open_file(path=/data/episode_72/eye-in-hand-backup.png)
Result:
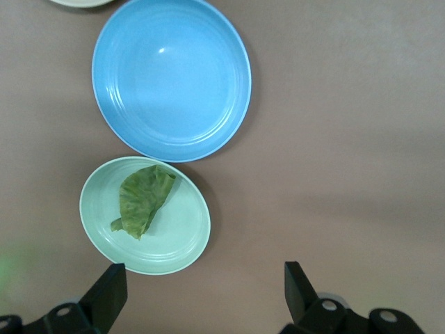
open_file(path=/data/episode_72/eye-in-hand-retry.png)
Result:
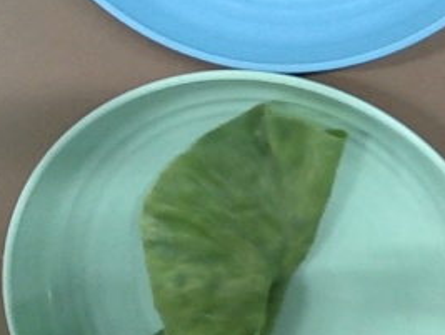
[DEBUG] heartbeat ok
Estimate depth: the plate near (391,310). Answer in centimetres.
Looks like 25.4 cm.
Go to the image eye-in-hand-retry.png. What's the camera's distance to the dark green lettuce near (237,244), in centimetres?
24.7 cm, roughly.
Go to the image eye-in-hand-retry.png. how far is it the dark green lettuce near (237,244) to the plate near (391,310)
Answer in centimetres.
~6.8 cm
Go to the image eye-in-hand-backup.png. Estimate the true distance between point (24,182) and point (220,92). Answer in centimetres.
About 34.5 cm, straight-line.
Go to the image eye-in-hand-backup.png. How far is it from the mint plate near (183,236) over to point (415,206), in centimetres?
Around 33.5 cm.
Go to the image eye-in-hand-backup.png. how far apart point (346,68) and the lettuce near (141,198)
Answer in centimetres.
31.7 cm
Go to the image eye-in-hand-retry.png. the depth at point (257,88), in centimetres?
Point (257,88) sits about 23.0 cm away.
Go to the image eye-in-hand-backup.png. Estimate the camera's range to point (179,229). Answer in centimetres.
41.1 cm, roughly.
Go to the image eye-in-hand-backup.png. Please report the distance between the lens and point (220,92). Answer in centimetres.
That's 33.9 cm.
